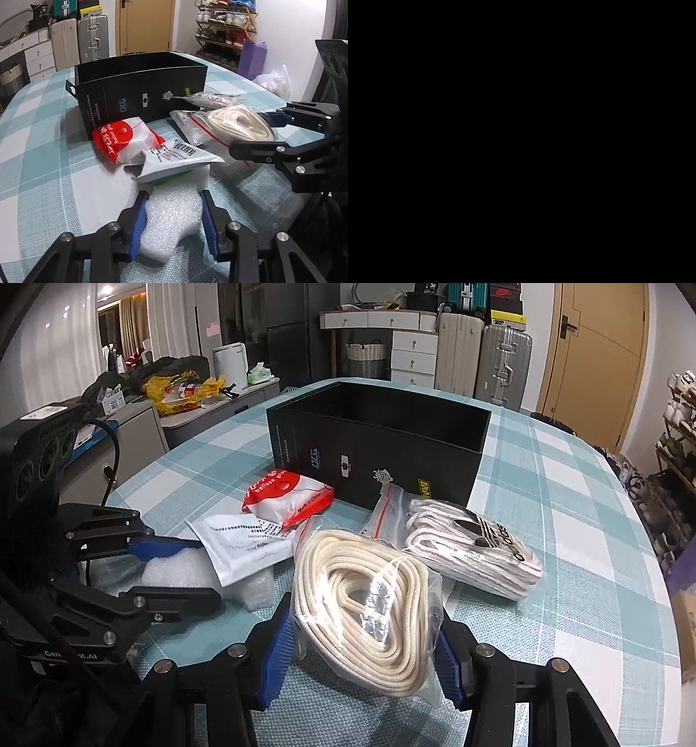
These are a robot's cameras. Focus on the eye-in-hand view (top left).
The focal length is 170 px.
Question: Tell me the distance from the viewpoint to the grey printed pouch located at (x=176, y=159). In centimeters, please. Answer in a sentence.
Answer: The camera is separated from the grey printed pouch located at (x=176, y=159) by 11.9 cm.

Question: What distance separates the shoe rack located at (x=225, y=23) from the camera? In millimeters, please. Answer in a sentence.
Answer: The shoe rack located at (x=225, y=23) sits 1224 mm from the camera.

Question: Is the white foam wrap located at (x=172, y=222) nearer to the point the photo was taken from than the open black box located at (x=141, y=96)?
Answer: yes

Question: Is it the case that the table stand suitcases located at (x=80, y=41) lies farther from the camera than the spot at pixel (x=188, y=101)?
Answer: yes

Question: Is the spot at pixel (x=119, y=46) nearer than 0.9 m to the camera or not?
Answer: no

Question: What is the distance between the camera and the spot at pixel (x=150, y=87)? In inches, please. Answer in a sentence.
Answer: In camera coordinates, the spot at pixel (x=150, y=87) has a depth of 7.6 in.

